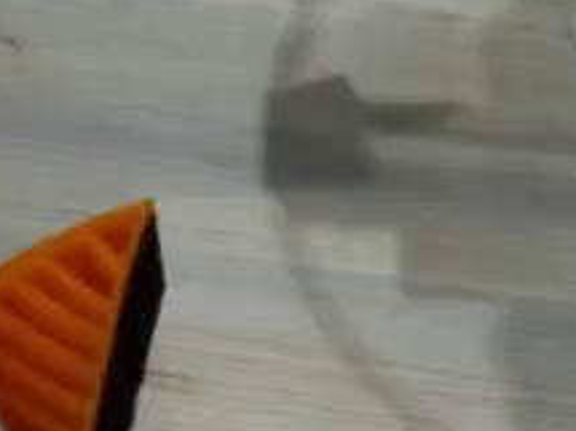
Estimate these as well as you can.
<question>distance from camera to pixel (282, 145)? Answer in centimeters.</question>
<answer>approx. 36.4cm</answer>
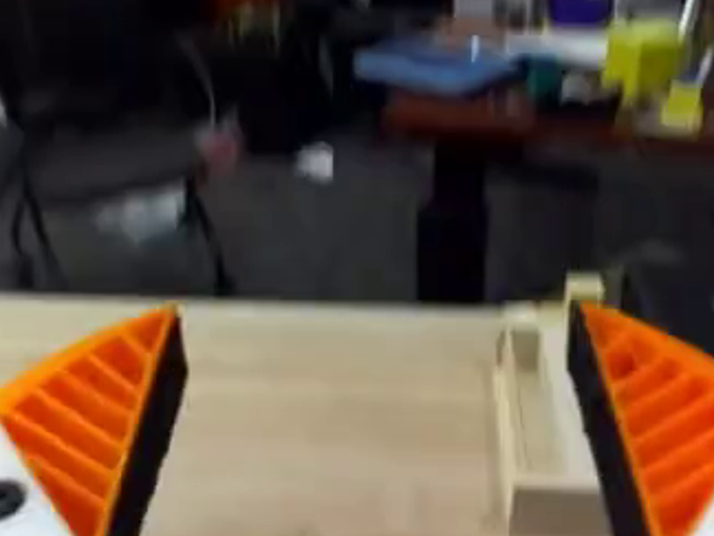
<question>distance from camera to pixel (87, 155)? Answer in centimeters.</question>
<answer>approx. 227.6cm</answer>
